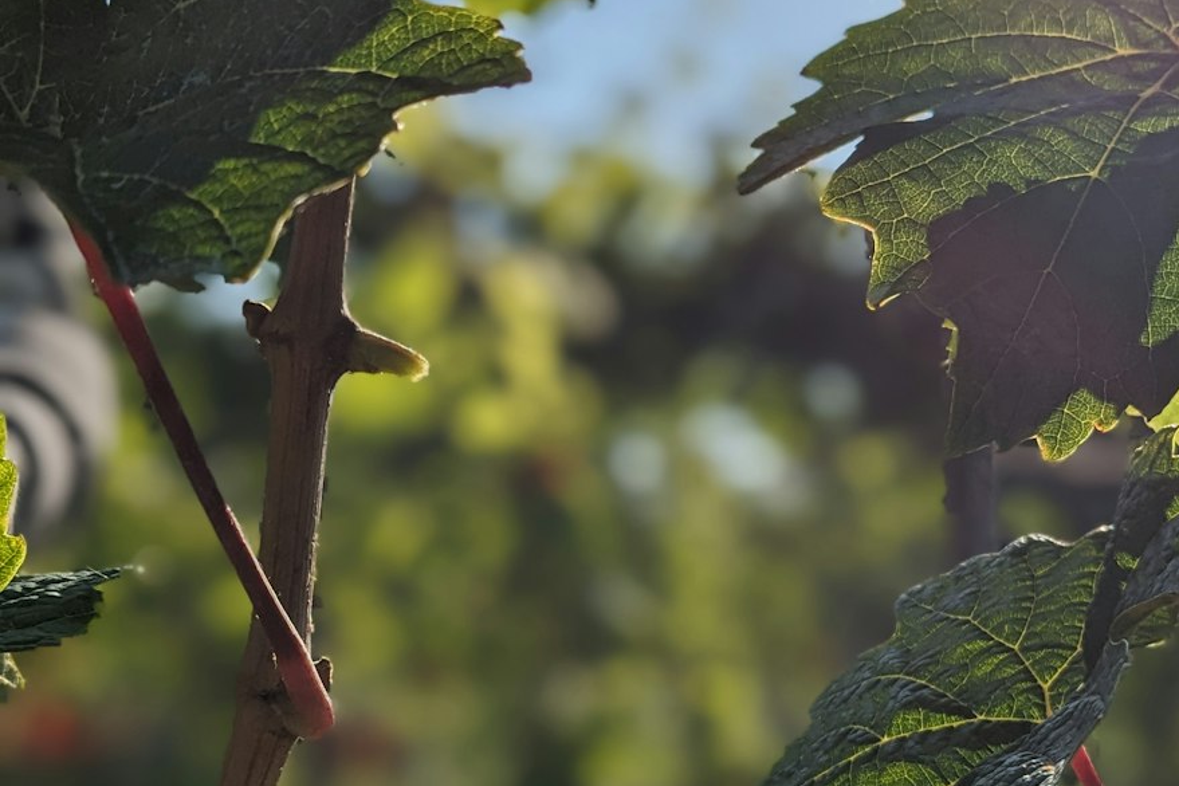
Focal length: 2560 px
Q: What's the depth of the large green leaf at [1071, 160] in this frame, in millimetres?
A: Along the camera's viewing axis, the large green leaf at [1071, 160] is 344 mm out.
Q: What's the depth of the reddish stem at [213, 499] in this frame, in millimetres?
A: Along the camera's viewing axis, the reddish stem at [213, 499] is 280 mm out.
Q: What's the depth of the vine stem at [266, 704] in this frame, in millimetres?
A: Along the camera's viewing axis, the vine stem at [266, 704] is 285 mm out.
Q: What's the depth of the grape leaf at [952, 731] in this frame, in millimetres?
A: Along the camera's viewing axis, the grape leaf at [952, 731] is 353 mm out.
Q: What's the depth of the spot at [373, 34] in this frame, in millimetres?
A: Along the camera's viewing axis, the spot at [373, 34] is 268 mm out.
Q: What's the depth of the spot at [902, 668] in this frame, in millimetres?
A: Along the camera's viewing axis, the spot at [902, 668] is 366 mm out.
